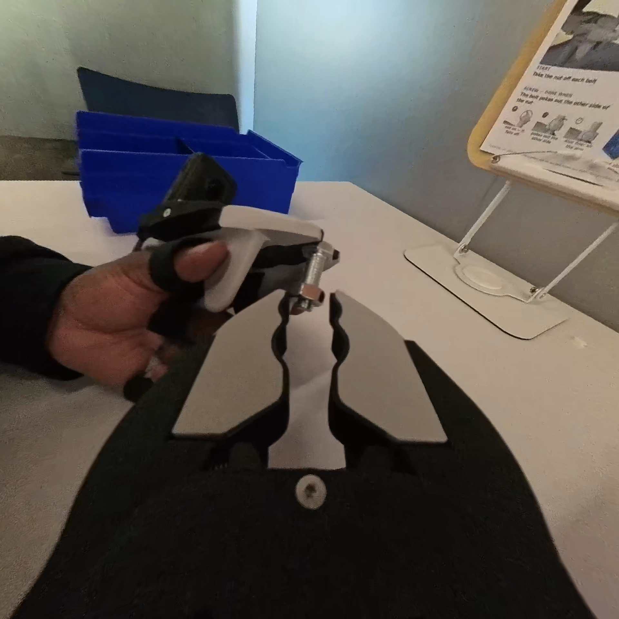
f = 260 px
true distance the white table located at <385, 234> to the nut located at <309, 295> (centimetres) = 42
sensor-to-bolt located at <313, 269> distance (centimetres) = 14
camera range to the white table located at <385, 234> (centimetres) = 50
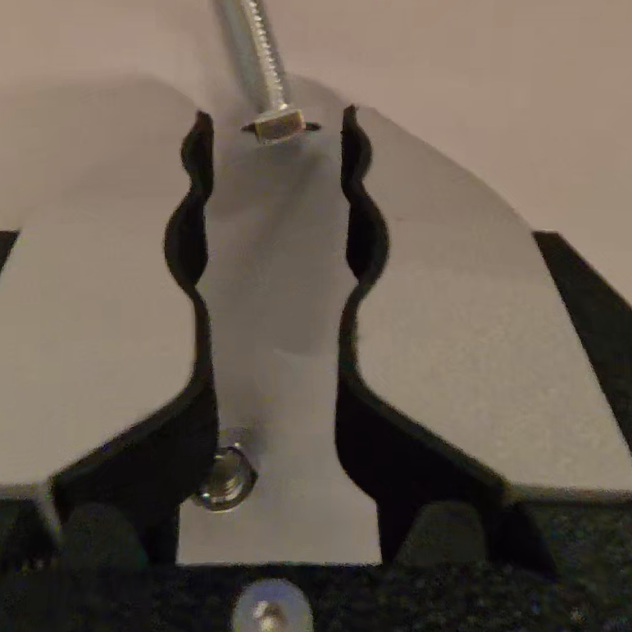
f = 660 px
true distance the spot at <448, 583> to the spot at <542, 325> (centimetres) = 4
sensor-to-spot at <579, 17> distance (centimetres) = 14
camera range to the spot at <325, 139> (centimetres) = 15
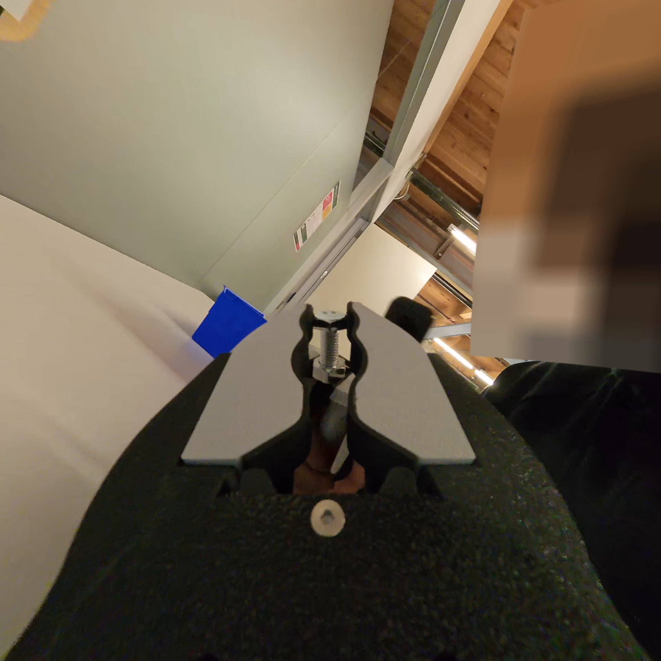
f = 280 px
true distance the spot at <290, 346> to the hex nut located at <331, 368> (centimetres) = 6
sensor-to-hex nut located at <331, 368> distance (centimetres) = 15
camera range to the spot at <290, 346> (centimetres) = 10
